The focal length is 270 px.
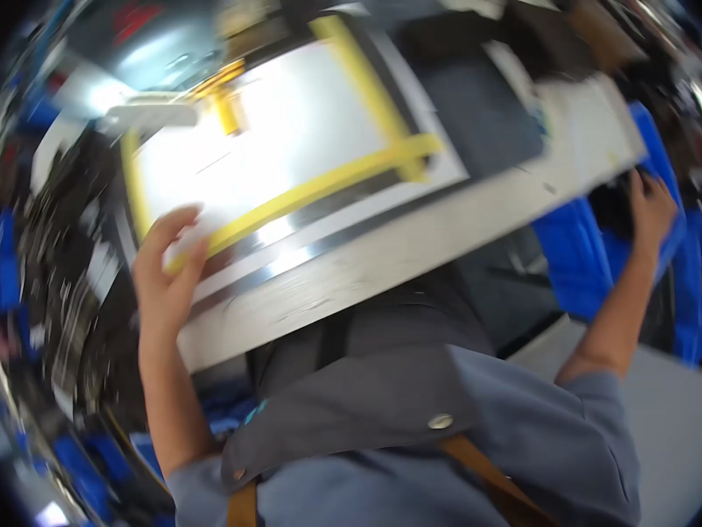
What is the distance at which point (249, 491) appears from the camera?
14.7cm

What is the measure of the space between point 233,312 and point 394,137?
27.7cm

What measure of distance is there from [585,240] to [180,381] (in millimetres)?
634

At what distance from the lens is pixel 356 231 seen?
294mm

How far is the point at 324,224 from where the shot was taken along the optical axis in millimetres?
291

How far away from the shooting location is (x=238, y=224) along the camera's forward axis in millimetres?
286

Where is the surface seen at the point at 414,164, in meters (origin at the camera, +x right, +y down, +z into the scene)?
(0.070, -0.110, 0.279)

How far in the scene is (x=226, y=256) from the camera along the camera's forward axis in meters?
0.293

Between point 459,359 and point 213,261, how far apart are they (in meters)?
0.283

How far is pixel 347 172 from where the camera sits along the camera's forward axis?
0.921 feet

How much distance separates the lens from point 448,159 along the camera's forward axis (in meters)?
0.275

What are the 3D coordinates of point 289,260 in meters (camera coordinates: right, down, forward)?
(-0.068, -0.004, 0.296)

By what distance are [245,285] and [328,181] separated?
6.03 inches

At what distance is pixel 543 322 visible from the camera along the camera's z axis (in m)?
0.989

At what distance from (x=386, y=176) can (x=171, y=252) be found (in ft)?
0.863

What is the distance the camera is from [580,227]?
337 mm

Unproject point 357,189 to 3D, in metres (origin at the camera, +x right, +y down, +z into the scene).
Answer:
(0.006, -0.080, 0.285)
